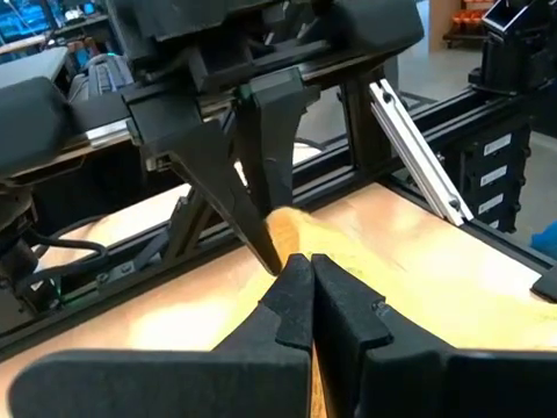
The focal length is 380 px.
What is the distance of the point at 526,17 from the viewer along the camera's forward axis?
407mm

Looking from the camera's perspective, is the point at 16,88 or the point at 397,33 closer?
the point at 16,88

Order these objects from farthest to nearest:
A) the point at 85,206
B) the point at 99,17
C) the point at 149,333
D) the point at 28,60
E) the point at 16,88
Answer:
the point at 99,17
the point at 28,60
the point at 85,206
the point at 149,333
the point at 16,88

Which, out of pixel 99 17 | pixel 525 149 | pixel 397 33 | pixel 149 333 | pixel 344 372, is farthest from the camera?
pixel 99 17

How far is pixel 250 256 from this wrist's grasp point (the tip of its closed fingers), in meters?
0.244

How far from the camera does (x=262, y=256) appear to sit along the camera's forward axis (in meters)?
0.169

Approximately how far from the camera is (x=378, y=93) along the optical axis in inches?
13.76

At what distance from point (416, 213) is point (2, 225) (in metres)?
0.338

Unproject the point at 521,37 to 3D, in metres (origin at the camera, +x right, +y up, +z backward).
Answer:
(0.273, 0.193, -0.422)

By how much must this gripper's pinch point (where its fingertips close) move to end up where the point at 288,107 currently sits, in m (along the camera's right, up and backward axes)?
(-0.005, 0.063, -0.051)

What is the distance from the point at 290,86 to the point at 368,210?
23.0 centimetres

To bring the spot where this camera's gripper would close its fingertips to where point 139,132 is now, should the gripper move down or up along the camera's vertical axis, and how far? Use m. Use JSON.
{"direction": "up", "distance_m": 0.049}

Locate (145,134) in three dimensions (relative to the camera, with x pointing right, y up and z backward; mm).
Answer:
(-50, 28, -141)

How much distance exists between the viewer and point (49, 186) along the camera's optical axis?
2.050 ft

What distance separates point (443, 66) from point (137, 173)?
302.6cm

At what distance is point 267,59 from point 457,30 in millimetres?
3981

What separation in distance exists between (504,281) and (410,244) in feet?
0.244

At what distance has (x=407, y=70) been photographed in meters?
3.138

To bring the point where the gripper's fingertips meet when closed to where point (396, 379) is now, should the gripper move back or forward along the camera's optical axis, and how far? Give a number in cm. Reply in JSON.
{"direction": "back", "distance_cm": 6.0}

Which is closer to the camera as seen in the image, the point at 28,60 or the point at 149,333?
the point at 149,333

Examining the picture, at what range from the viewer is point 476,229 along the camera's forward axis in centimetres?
31.4

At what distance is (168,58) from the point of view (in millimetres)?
144

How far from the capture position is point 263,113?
155 millimetres

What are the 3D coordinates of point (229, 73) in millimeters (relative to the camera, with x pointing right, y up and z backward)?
(-19, 52, -146)

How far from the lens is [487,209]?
1.621 feet

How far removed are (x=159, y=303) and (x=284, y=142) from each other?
0.217 metres

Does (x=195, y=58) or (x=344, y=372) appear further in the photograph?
(x=195, y=58)
